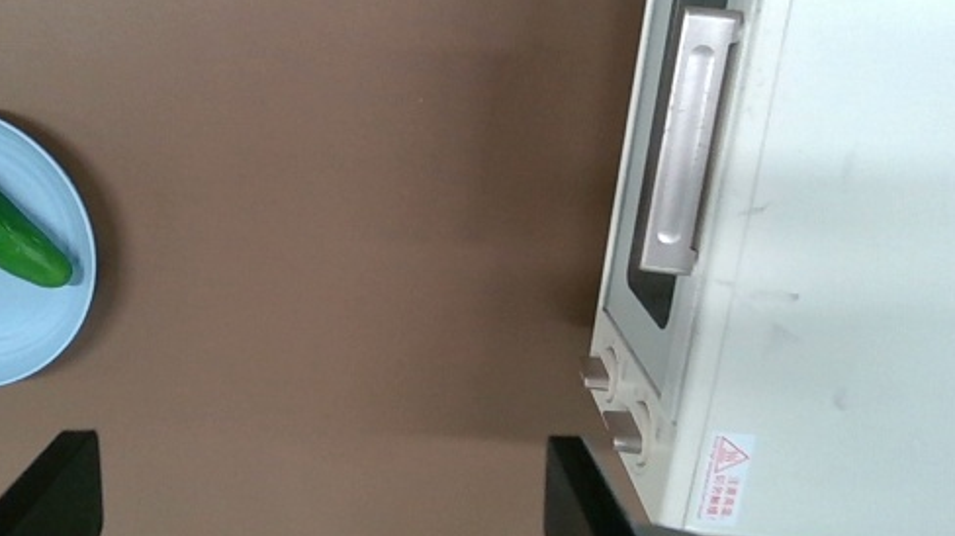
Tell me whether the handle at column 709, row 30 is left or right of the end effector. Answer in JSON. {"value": "right"}
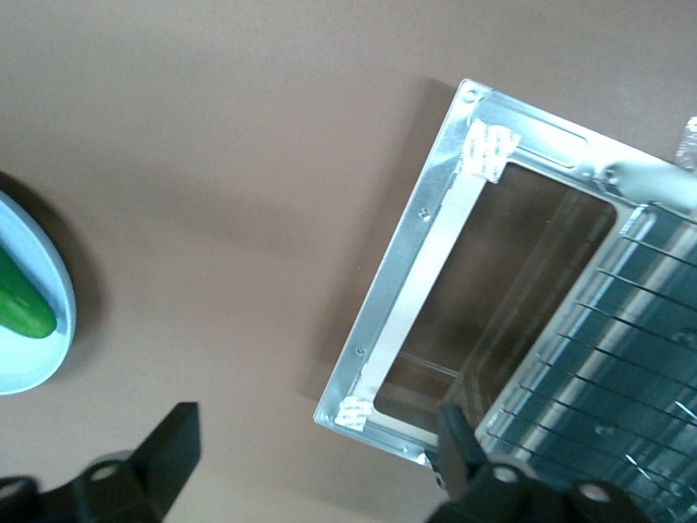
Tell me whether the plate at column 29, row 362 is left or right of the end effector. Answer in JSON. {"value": "left"}
